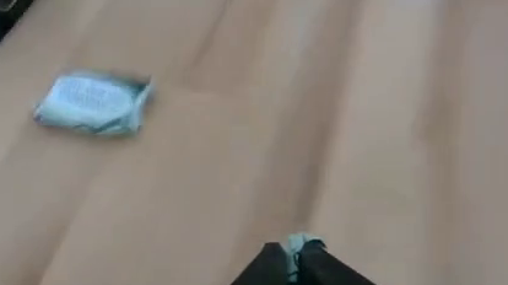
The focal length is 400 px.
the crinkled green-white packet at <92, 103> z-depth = 17.9 centimeters
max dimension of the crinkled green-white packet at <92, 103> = 4.7 centimeters
